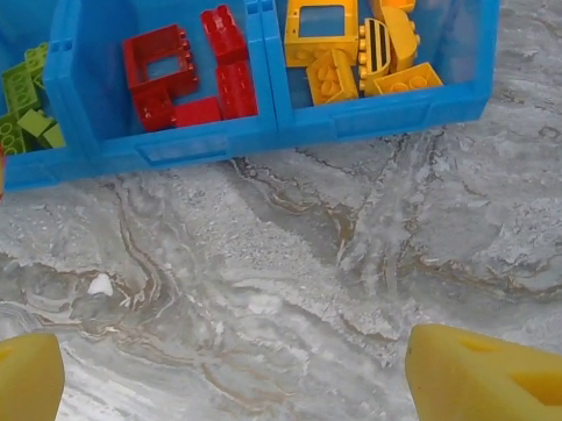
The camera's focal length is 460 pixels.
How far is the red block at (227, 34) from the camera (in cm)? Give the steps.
True size ~ 3.0 cm
Endpoints: (210, 41), (239, 30)
Size in pixels = sqrt((239 - 210)**2 + (41 - 30)**2) = 31 px
Depth = focal length * true size / size in pixels = 460 * 3.0 / 31 = 44.5 cm
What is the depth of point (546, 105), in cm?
36.5
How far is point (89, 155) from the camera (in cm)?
36.0
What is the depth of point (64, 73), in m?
0.328
